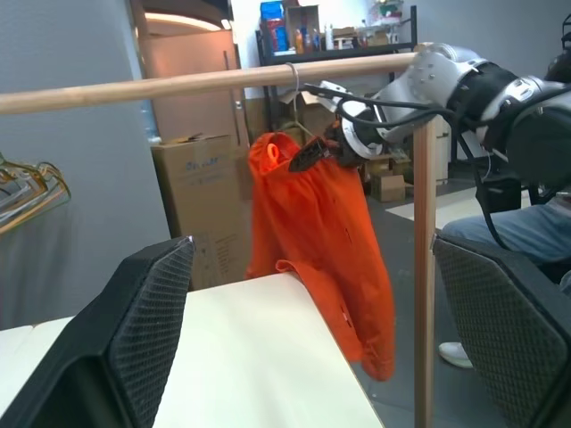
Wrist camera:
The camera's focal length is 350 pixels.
* **wooden rail (x, y):** x=178, y=85
